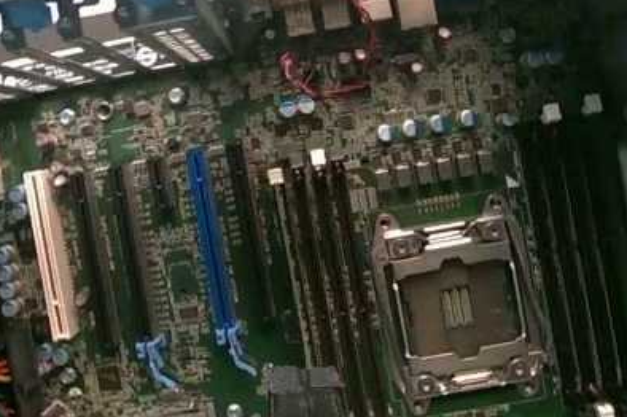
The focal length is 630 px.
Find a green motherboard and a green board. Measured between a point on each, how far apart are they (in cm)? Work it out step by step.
Green motherboard: at (226, 202), depth ≈ 32.4 cm
Green board: at (470, 66), depth ≈ 31.8 cm
Offset in the image plane ≈ 14.2 cm
Depth offset = 32.4 − 31.8 = 0.6 cm
Distance = √(offset in the image plane² + depth offset²) = √(14.2² + 0.6²) = 14.2 cm
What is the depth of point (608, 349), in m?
0.310
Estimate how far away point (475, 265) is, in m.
0.314
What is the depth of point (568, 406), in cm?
31.2
